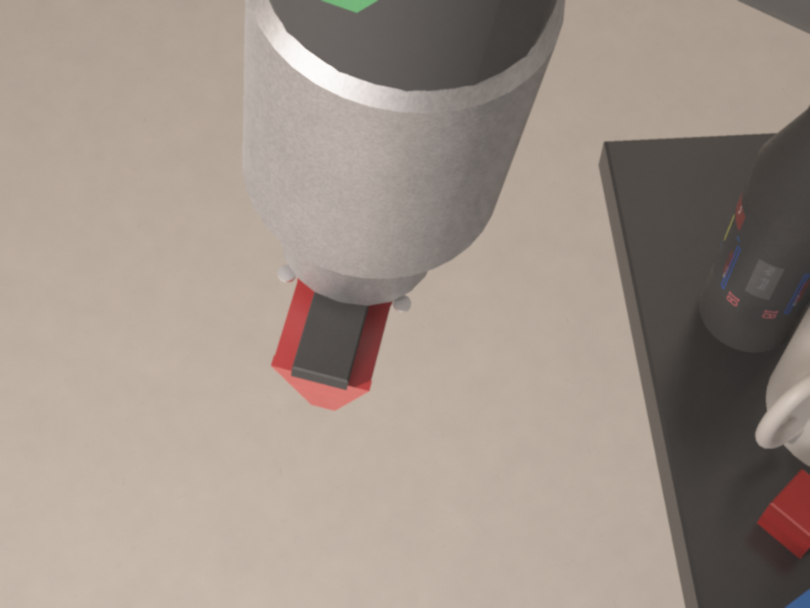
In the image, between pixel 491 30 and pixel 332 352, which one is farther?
pixel 332 352

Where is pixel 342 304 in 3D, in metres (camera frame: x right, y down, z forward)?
(-0.017, 0.000, 0.324)

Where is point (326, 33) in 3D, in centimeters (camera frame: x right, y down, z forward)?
(-1.4, -5.0, 22.1)

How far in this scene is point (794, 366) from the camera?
66.5 centimetres

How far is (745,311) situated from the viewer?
2.301ft

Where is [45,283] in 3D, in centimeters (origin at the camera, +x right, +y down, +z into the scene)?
(-54.8, -3.1, 182.8)

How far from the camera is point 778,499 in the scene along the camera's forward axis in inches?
25.65

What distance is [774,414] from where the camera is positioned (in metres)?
0.628

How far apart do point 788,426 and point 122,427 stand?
1200 millimetres

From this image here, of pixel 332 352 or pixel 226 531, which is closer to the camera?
pixel 332 352

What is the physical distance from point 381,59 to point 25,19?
6.772 feet

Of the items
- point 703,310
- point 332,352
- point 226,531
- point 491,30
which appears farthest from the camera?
point 226,531

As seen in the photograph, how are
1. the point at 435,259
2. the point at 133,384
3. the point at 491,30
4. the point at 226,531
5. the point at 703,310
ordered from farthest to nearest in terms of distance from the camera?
1. the point at 133,384
2. the point at 226,531
3. the point at 703,310
4. the point at 435,259
5. the point at 491,30

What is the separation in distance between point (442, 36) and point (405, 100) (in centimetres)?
1.7

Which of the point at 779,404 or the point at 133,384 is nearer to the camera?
the point at 779,404

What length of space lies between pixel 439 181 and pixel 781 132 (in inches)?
16.54

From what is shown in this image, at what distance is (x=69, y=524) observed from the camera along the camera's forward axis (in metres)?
1.622

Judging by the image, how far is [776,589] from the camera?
2.150 ft

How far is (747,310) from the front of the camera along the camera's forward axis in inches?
27.56

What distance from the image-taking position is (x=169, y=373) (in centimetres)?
174.6

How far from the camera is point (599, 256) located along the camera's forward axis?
6.111ft

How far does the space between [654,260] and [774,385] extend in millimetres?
116

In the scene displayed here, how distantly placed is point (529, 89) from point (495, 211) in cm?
167.1
